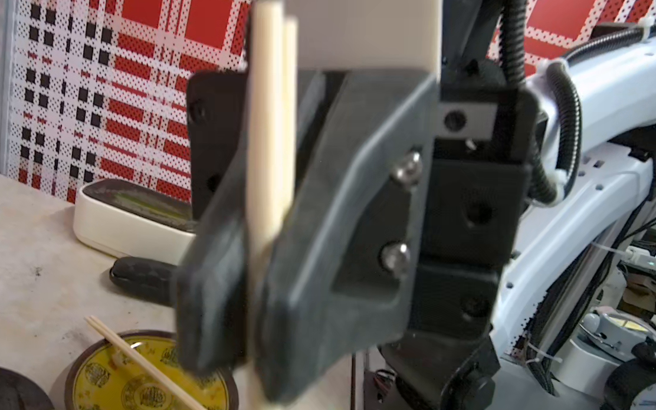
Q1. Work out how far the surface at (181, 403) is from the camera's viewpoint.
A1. Approximately 33.0 cm

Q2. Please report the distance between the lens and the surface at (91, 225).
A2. Approximately 49.2 cm

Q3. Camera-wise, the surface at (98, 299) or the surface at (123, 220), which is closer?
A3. The surface at (98, 299)

